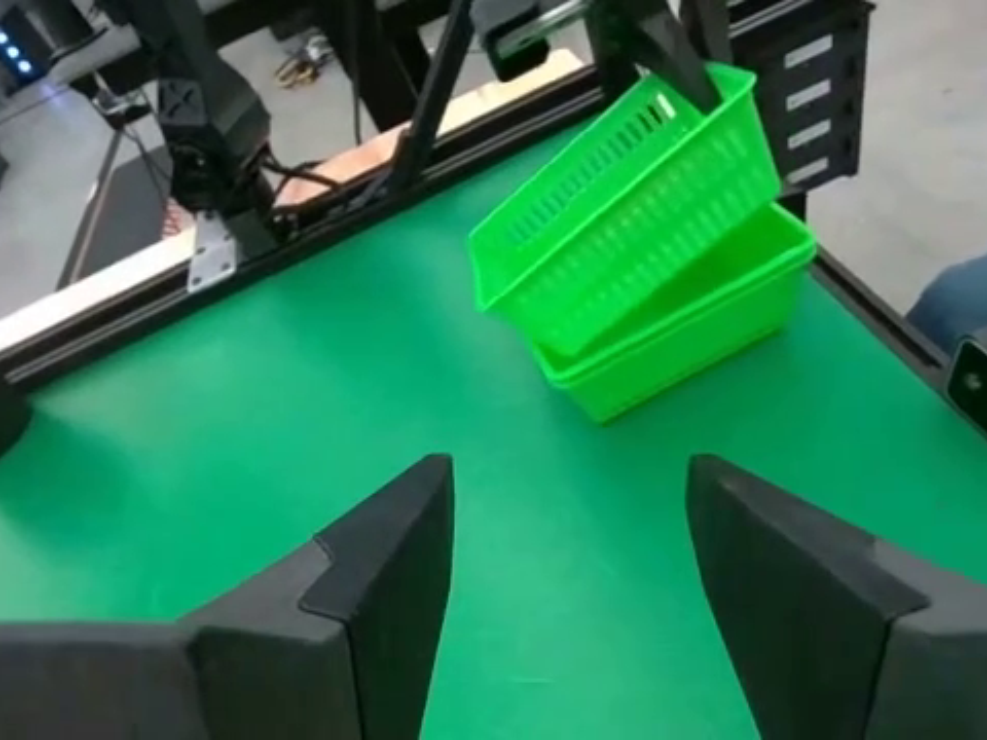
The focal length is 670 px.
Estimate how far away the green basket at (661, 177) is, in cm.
32.4
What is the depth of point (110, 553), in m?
0.465
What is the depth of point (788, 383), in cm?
37.1
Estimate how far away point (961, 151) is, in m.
1.763
